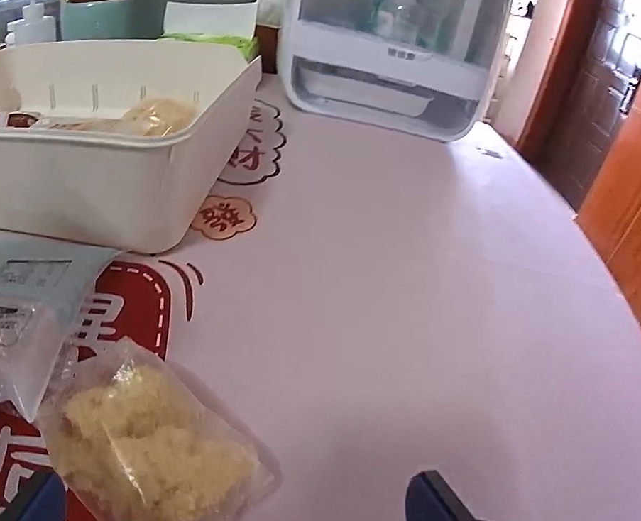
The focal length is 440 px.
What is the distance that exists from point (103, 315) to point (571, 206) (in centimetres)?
303.0

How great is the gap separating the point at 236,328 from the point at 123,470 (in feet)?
0.368

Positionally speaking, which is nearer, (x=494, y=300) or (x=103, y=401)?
(x=103, y=401)

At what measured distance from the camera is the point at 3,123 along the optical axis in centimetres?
29.8

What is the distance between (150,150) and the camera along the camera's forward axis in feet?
0.678

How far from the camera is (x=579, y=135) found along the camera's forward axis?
8.312 feet

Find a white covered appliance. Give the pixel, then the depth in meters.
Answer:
(390, 4), 0.438 meters

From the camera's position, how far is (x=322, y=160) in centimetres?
42.0

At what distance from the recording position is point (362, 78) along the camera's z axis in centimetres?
47.9

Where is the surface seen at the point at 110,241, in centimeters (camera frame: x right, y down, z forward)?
(-13.2, -1.6, 25.4)

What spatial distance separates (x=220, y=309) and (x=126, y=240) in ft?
0.249

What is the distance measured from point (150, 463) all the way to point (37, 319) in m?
0.092

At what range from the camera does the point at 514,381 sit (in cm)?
25.8

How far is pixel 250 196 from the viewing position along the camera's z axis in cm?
34.1

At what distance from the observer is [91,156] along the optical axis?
0.209 metres

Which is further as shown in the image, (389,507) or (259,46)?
(259,46)

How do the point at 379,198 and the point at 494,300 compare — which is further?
the point at 379,198

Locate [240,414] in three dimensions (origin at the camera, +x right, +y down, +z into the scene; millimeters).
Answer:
(-37, 73, 195)
